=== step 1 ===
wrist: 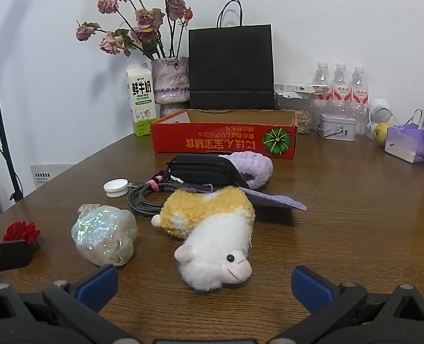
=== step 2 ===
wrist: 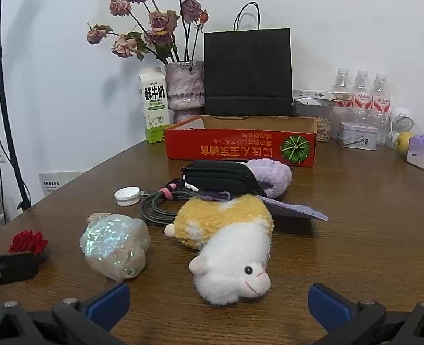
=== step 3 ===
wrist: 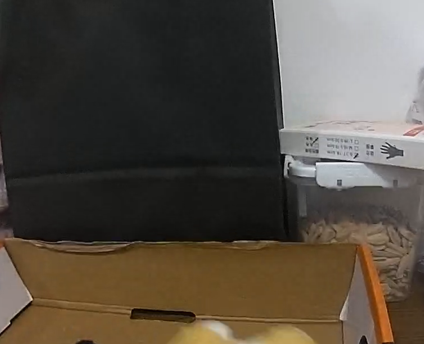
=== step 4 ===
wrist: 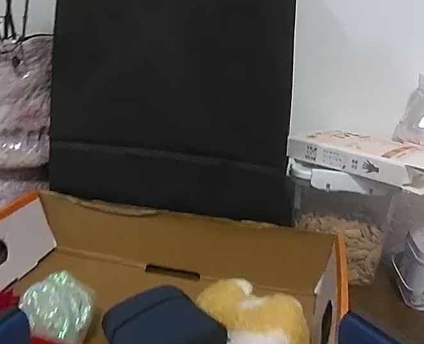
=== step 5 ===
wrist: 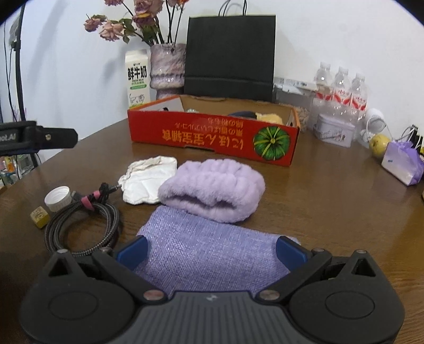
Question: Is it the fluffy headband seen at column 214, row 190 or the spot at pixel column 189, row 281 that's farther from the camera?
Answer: the fluffy headband seen at column 214, row 190

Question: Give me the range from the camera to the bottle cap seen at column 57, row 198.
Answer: 19.4 centimeters

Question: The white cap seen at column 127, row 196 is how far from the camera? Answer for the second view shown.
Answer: 40.0 centimeters

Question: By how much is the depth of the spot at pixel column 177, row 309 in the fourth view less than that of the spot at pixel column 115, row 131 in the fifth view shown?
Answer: 15.4 centimeters

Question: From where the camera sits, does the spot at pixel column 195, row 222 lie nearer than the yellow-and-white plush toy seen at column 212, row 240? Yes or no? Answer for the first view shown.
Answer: no

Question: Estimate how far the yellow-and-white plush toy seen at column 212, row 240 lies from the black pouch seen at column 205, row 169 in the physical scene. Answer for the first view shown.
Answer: 7.7 centimeters

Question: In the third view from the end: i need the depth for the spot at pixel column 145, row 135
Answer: 32.1 centimeters

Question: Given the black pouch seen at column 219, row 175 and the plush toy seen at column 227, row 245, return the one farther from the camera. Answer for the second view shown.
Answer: the black pouch

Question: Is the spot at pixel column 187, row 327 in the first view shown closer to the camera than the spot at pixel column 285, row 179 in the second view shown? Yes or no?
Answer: yes

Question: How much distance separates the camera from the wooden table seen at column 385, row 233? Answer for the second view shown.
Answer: 28.5 centimeters

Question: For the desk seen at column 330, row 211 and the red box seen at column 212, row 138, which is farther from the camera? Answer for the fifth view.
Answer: the red box

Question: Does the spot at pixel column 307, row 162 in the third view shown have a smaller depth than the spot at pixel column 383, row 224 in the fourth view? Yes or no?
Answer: yes

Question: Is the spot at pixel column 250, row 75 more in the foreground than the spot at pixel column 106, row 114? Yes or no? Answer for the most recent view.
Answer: yes

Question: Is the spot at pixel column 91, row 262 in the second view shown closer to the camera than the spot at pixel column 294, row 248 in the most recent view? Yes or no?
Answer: no

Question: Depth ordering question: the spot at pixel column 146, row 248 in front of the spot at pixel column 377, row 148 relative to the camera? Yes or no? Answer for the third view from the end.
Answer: no

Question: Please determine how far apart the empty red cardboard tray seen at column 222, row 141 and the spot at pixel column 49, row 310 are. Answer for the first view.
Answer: 51.7 centimeters

